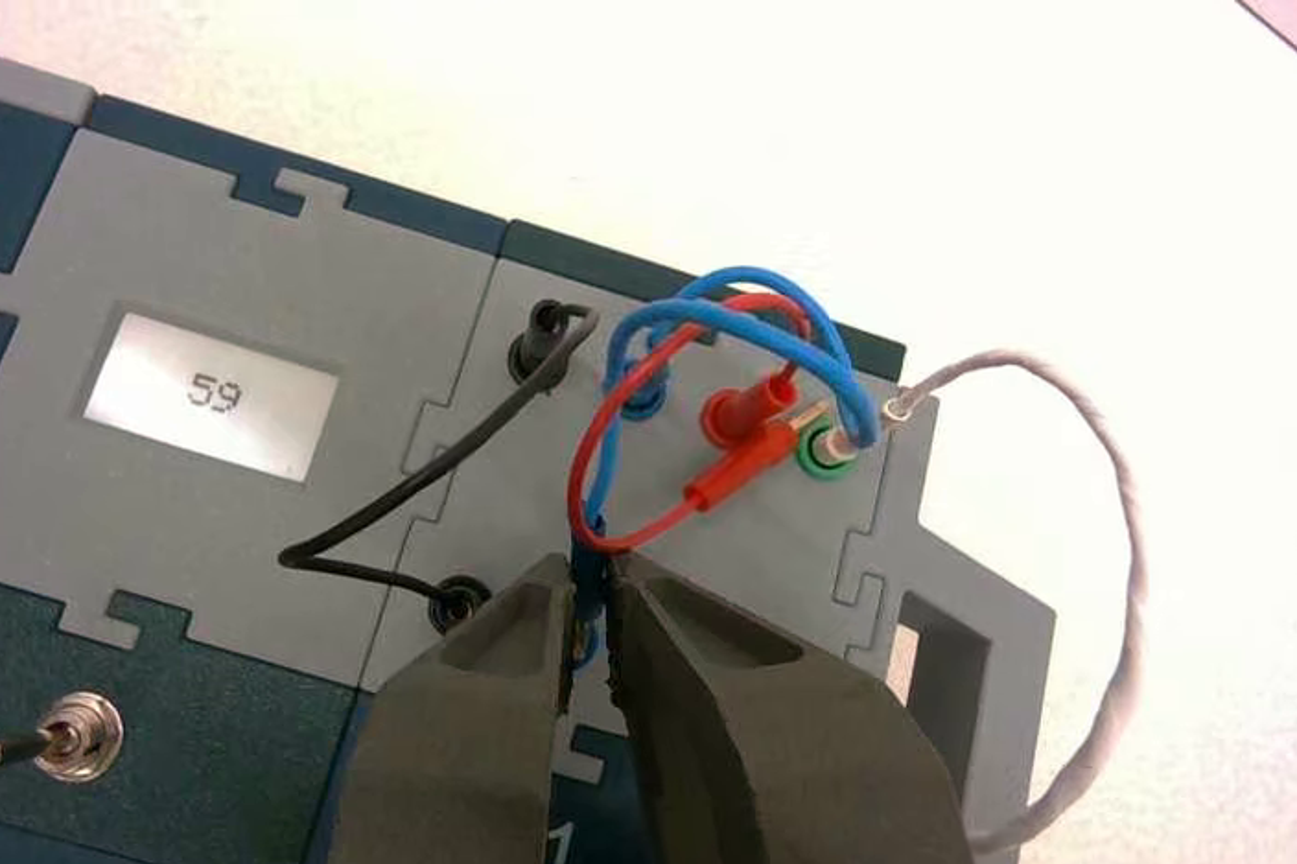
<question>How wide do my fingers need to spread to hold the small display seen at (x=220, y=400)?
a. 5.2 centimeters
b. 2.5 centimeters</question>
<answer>b. 2.5 centimeters</answer>
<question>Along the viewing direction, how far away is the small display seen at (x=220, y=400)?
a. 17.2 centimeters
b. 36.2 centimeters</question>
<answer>a. 17.2 centimeters</answer>
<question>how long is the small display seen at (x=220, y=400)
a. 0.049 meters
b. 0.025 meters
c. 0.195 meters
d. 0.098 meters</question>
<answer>a. 0.049 meters</answer>
